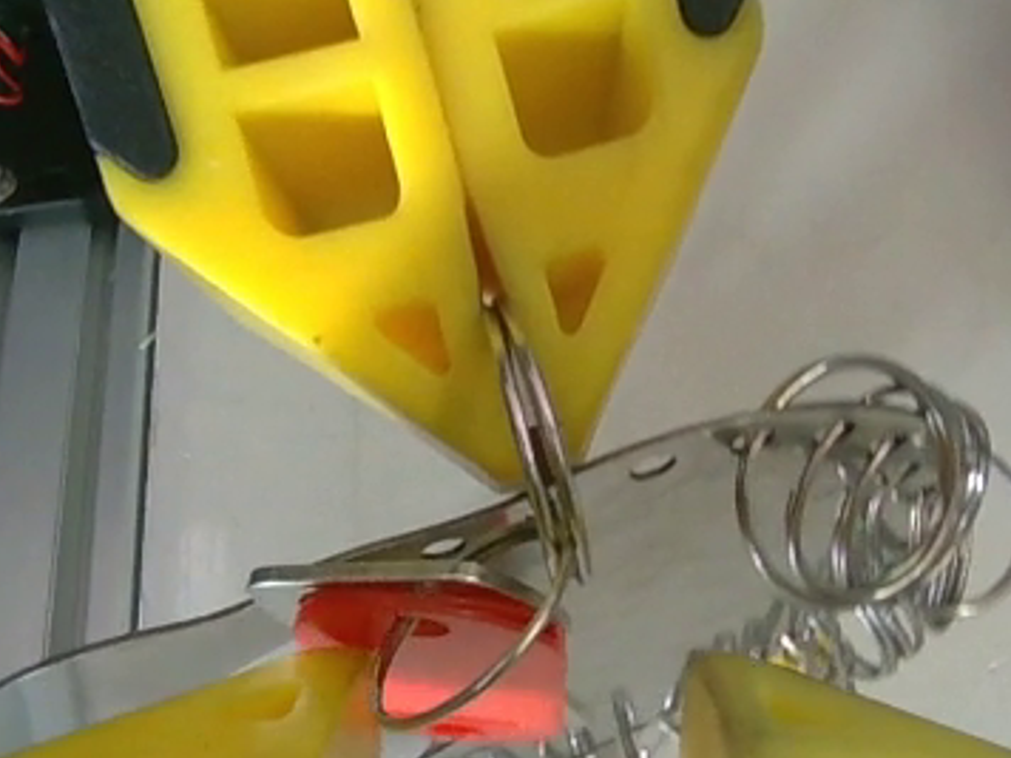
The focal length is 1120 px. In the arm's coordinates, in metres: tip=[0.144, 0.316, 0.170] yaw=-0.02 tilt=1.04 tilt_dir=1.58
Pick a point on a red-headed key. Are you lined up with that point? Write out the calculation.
Red-headed key: pixel (433, 651)
Where the gripper would land, going straight down: (538, 735)
Gap right in the picture ≈ -0.010 m
Gap up in the picture ≈ 0.006 m
Picture right, in the arm's axes = (cos(yaw), sin(yaw)) = (cos(-0.02), sin(-0.02)) = (1.000, -0.020)
Picture up, in the arm's axes = (-sin(yaw), cos(yaw)) = (0.020, 1.000)
Move = gap right × picture right + gap up × picture up = -0.010 × (1.000, -0.020) + 0.006 × (0.020, 1.000) = (-0.010, 0.006) m
Target = tip + move = (0.144, 0.316) + (-0.010, 0.006) = (0.134, 0.322) m
Distance to move = √((-0.010)² + 0.006²) = 0.012 m
Lined up (within 0.02 m)? 0.012 < 0.02, so yes
